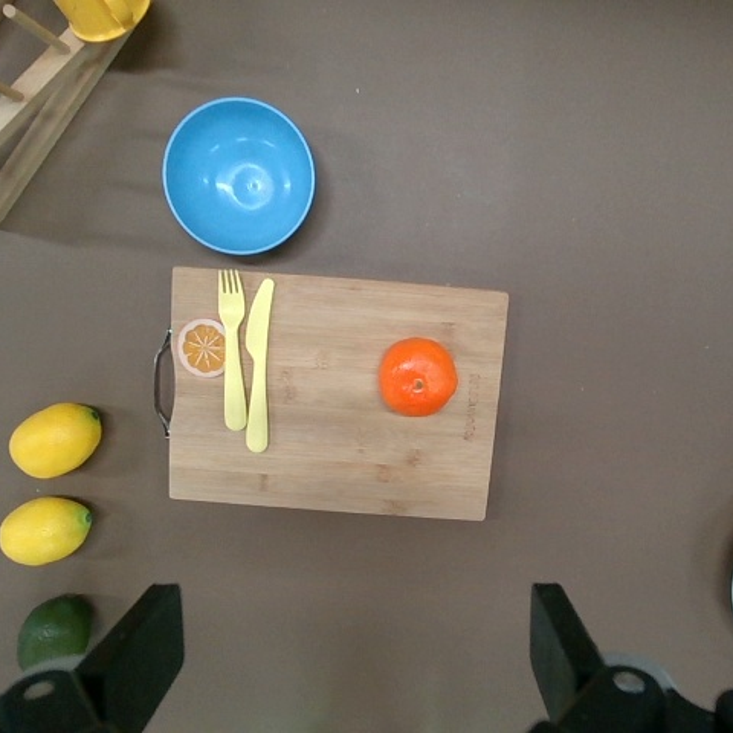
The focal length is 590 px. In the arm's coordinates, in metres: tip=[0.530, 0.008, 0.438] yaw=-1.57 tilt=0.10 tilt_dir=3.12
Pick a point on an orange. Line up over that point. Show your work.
Orange: at (416, 374)
Going straight down, the gripper lands at: (385, 359)
Offset right in the image ≈ 0.027 m
Offset up in the image ≈ -0.011 m
Image right, in the arm's axes = (cos(yaw), sin(yaw)) = (cos(-1.57), sin(-1.57)) = (0.001, -1.000)
Image up, in the arm's axes = (-sin(yaw), cos(yaw)) = (1.000, 0.001)
Move = offset right × image right + offset up × image up = 0.027 × (0.001, -1.000) + (-0.011) × (1.000, 0.001) = (-0.011, -0.027) m
New position = tip + move = (0.530, 0.008) + (-0.011, -0.027) = (0.519, -0.019) m
Length of the move = √((-0.011)² + (-0.027)²) = 0.029 m
Lined up to begin with (within 0.02 m)? 0.029 ≥ 0.02, so no
